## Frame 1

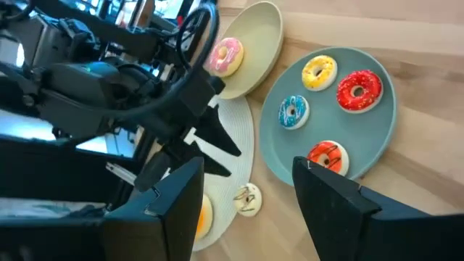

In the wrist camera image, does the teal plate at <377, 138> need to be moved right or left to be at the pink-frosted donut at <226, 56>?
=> left
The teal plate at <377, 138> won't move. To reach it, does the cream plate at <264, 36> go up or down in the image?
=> down
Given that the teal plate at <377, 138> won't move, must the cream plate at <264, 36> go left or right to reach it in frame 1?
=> right
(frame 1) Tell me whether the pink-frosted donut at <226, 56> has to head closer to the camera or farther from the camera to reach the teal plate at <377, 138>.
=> closer
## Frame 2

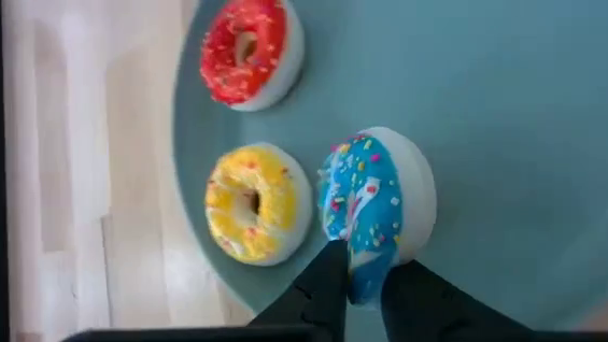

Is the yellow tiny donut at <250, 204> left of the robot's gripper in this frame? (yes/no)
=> yes
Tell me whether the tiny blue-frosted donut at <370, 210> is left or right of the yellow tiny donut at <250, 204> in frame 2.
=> right
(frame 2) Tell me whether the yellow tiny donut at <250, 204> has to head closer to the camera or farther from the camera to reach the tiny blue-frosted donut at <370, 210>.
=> closer
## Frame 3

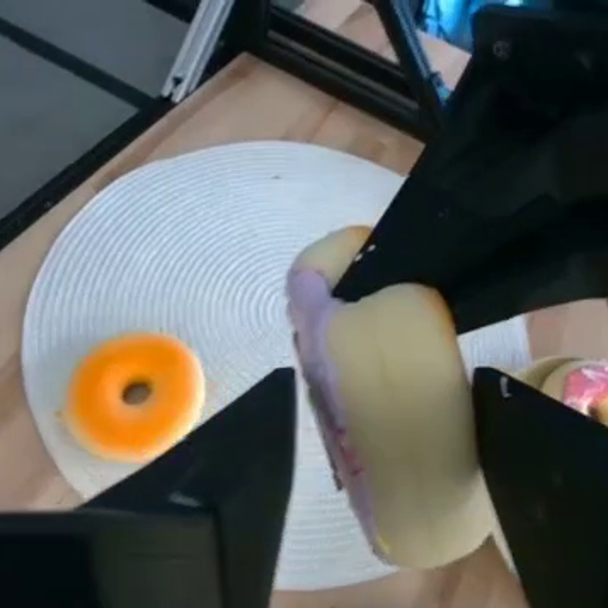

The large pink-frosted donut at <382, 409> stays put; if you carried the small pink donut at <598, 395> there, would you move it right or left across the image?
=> left
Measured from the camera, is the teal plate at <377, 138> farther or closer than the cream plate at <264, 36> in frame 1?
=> closer
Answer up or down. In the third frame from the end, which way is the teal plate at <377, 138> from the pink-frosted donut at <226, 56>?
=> down
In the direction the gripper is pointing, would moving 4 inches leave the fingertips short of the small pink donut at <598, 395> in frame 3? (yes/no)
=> yes
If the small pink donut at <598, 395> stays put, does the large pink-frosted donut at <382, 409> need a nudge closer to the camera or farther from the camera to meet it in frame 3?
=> farther
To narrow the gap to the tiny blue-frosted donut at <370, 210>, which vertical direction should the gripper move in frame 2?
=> up
